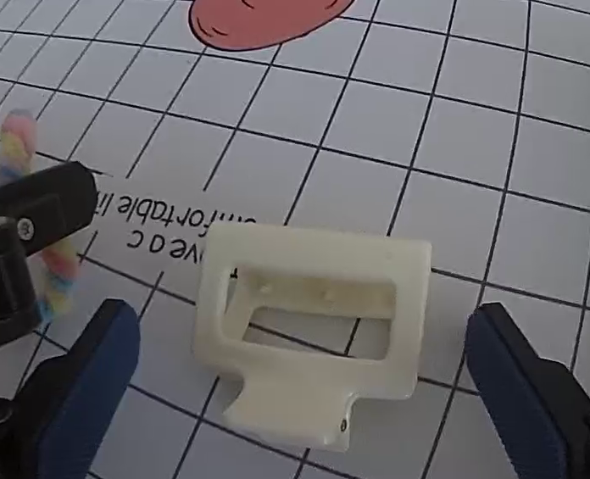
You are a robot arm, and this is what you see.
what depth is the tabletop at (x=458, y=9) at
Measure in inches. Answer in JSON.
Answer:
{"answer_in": 6.7}
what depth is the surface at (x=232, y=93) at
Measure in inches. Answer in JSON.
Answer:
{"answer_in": 6.7}
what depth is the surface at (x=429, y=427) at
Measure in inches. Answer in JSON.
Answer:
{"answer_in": 4.6}
